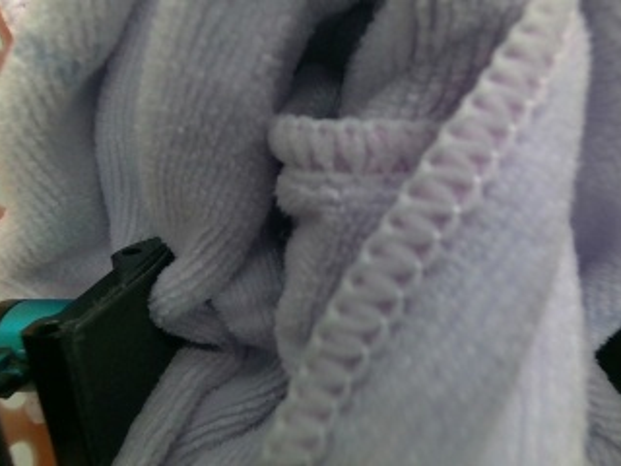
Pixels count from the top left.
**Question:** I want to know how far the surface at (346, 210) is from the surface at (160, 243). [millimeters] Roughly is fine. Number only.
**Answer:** 41

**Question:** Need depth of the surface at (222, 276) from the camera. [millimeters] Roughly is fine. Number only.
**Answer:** 71

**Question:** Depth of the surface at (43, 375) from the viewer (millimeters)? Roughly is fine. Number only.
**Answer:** 61

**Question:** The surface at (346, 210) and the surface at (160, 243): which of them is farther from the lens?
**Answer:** surface at (160, 243)

